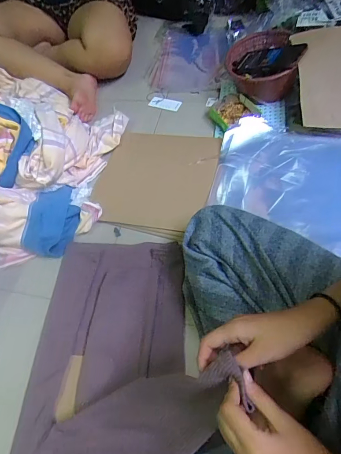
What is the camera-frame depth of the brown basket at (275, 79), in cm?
84.3
